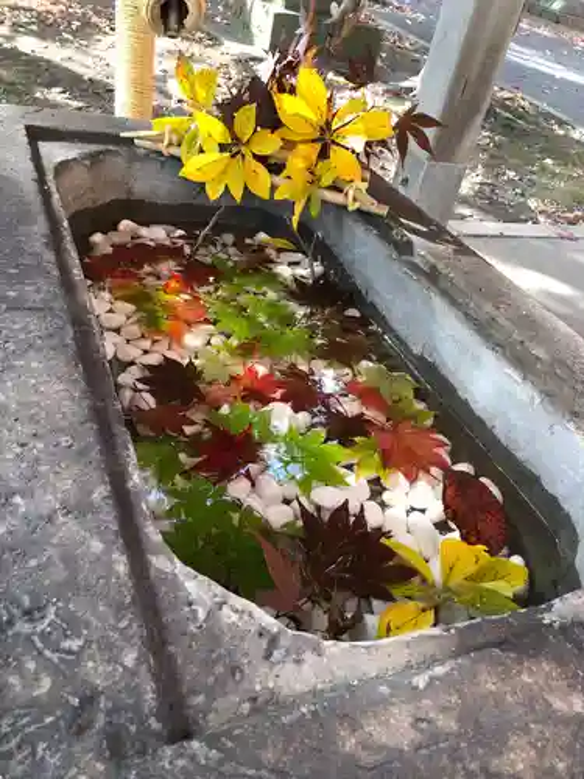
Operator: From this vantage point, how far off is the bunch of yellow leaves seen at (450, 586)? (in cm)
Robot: 96.4 centimetres
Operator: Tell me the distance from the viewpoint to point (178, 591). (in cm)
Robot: 79.3 centimetres
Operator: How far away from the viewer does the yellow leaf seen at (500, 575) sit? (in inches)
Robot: 38.8 inches
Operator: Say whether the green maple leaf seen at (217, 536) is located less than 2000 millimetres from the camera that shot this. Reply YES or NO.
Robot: YES
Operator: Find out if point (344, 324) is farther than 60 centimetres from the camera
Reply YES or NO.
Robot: YES
